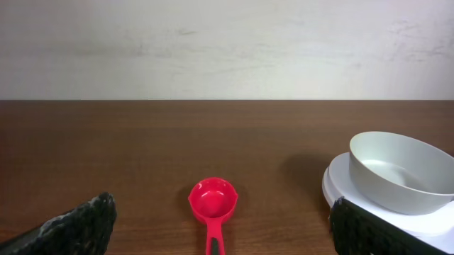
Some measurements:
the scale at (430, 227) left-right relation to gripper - Right.
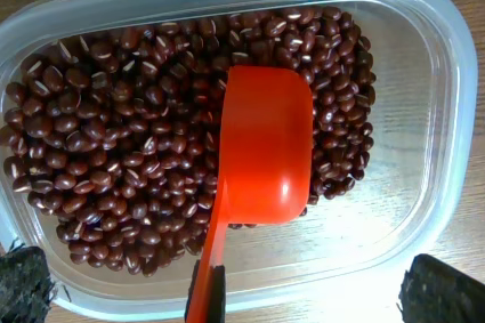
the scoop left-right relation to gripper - Right.
